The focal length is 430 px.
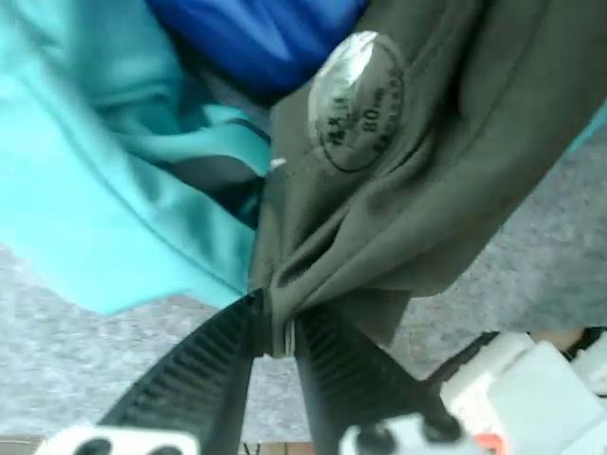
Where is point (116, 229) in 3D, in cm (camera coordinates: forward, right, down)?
(11.0, -4.7, 0.0)

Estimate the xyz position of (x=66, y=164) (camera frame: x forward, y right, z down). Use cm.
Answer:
(9.8, -5.3, -1.5)

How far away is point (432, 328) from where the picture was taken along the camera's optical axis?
219 millimetres

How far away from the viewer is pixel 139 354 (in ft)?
0.729

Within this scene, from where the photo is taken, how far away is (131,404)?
8.3 centimetres

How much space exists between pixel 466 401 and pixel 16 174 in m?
0.229

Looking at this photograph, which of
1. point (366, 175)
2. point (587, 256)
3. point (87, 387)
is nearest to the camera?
point (366, 175)

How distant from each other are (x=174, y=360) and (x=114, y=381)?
0.157 m

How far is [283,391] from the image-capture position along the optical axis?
0.236m

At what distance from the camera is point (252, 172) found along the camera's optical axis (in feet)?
0.447

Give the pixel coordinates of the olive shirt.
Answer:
(426, 171)

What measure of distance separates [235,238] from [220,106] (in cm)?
5.4

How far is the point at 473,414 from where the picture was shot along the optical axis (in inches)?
9.30

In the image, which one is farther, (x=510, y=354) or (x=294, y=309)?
(x=510, y=354)

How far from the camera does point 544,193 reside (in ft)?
0.631

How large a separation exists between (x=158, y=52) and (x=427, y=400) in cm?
12.1

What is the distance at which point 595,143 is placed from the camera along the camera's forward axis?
7.31 inches

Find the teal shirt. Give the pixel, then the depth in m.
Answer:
(84, 180), 0.100 m
